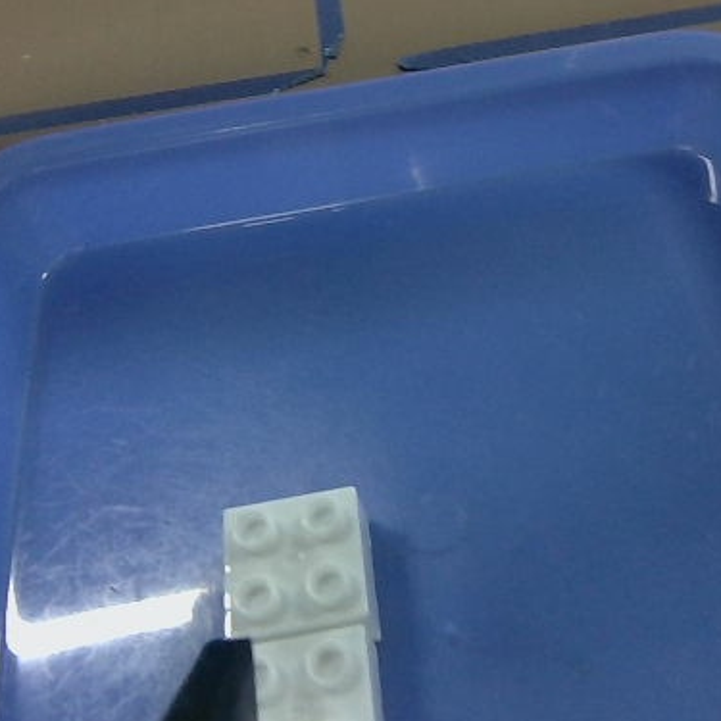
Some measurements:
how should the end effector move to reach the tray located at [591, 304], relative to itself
2.8 cm to the right, then 5.5 cm up, then 11.0 cm forward.

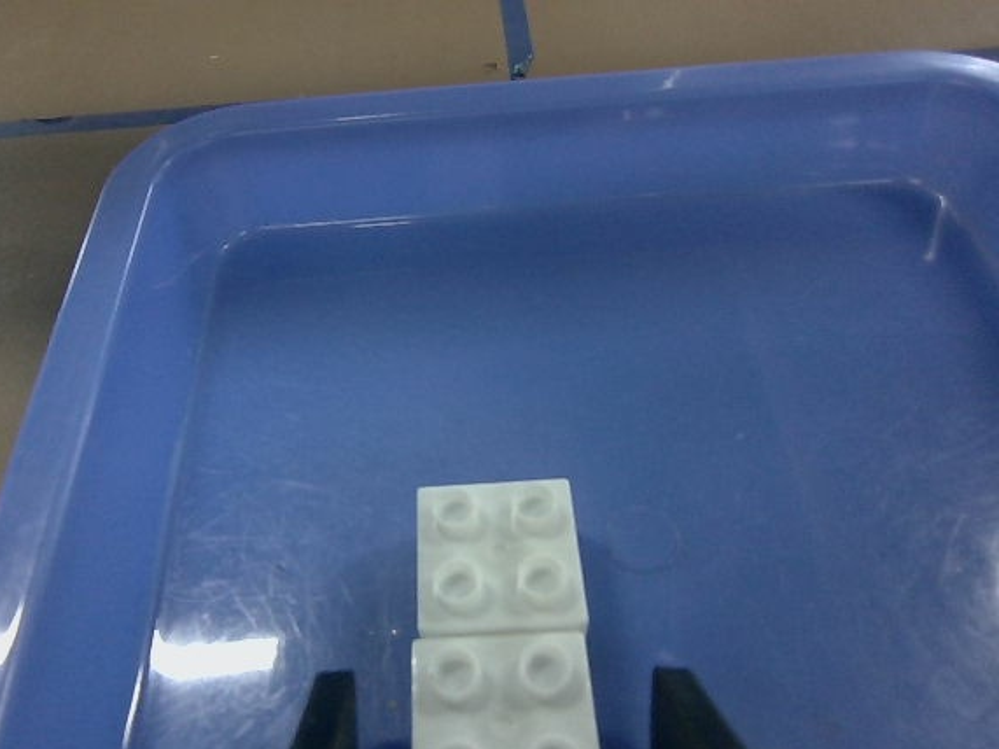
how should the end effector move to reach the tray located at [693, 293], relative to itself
5.7 cm to the right, then 8.5 cm up, then 7.5 cm forward.

